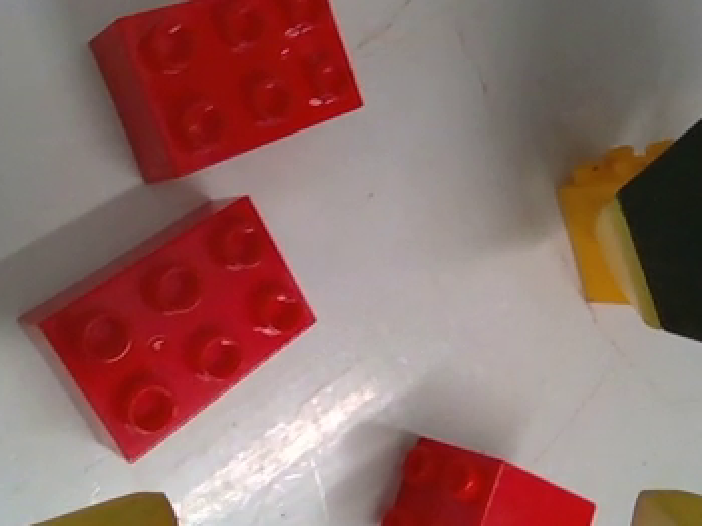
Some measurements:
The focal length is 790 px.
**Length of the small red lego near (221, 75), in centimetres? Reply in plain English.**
Around 5.0 cm long.

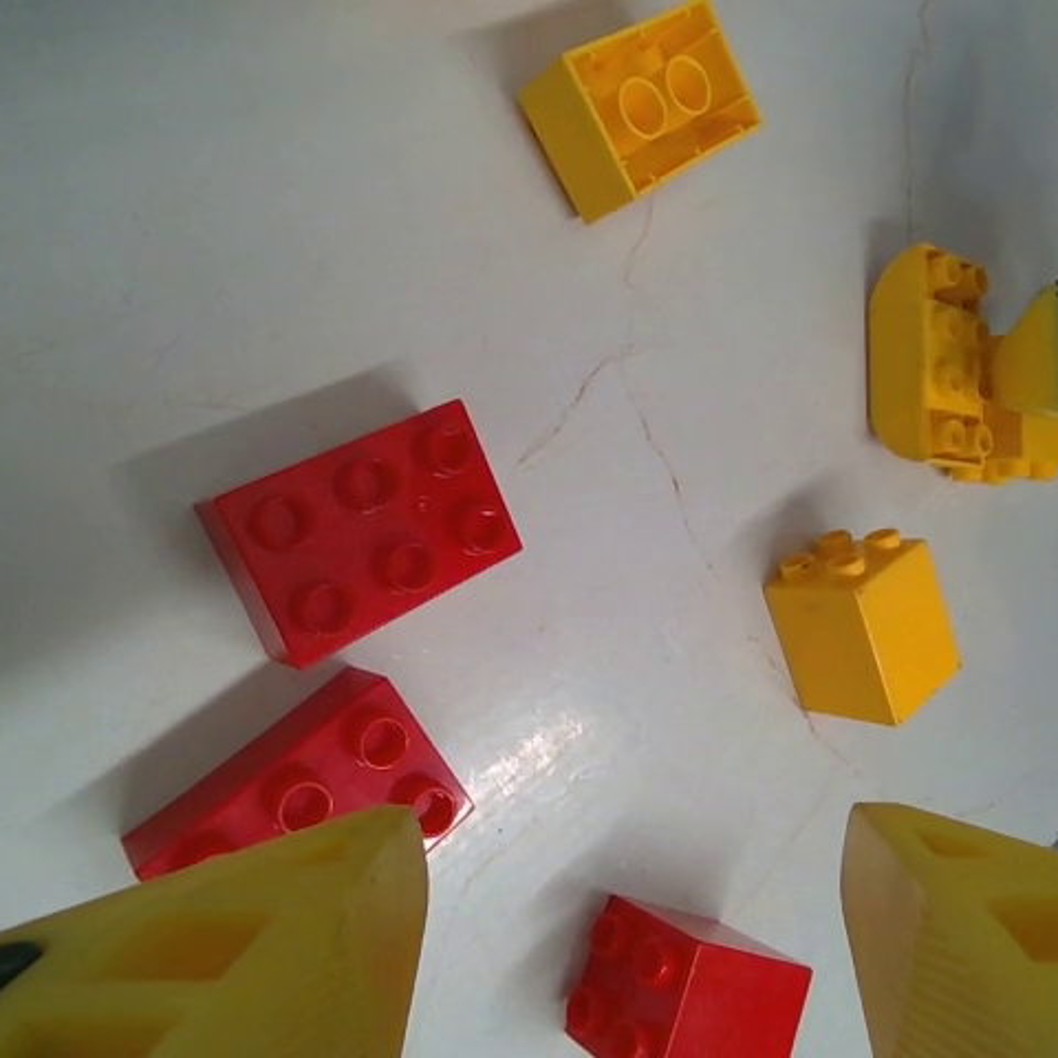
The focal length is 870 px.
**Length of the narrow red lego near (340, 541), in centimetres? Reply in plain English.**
Around 4.9 cm long.

